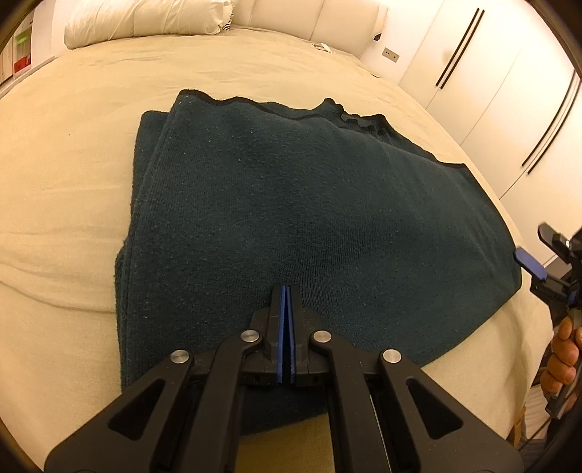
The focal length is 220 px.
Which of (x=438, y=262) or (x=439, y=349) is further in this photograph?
(x=438, y=262)

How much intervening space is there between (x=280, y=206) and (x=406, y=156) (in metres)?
0.16

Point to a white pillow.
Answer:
(145, 18)

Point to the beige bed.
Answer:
[65, 181]

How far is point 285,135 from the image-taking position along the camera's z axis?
0.460 feet

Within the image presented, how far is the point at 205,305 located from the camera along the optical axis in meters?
0.09

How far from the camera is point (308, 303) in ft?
0.35

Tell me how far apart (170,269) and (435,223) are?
19.8 centimetres

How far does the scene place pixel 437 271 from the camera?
0.15 m

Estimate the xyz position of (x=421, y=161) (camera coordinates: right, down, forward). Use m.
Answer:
(0.151, -0.085, 0.214)

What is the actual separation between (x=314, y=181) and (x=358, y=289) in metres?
0.07

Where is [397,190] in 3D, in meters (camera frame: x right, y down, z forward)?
(0.088, -0.036, 0.164)

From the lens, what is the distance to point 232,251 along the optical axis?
0.336 feet

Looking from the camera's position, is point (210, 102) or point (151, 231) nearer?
point (151, 231)

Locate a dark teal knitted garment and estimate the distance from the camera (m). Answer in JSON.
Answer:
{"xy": [309, 218], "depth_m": 0.123}

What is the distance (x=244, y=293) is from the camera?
98mm

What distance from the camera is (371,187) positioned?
15.2 centimetres

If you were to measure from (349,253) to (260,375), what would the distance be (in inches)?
3.30

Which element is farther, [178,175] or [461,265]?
[461,265]

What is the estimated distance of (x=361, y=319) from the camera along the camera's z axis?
11.1 centimetres
